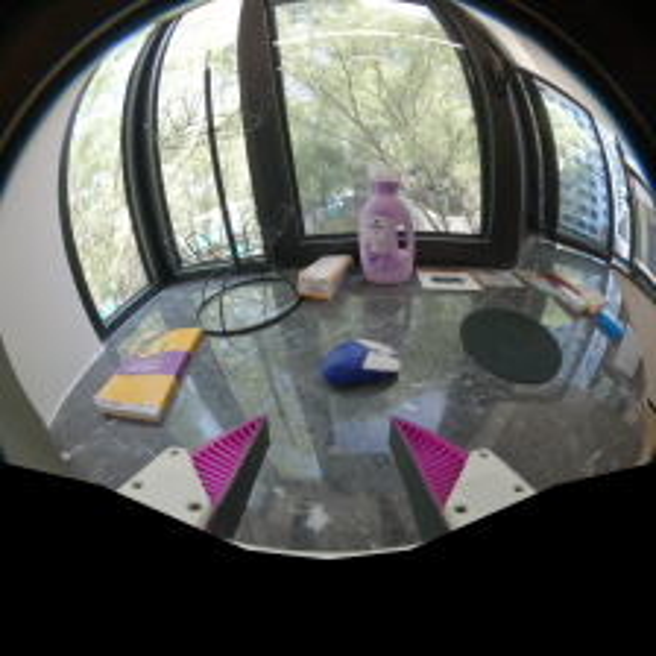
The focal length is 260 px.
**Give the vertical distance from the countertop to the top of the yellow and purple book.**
2.0 centimeters.

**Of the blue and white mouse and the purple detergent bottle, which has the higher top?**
The purple detergent bottle.

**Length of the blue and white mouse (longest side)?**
10.6 centimeters.

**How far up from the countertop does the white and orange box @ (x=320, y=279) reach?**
5.7 centimeters.

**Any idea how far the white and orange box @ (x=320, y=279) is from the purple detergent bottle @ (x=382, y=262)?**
14.9 centimeters.

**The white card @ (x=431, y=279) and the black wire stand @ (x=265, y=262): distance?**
46.8 centimeters.

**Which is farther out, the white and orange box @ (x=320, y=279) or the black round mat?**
The white and orange box.

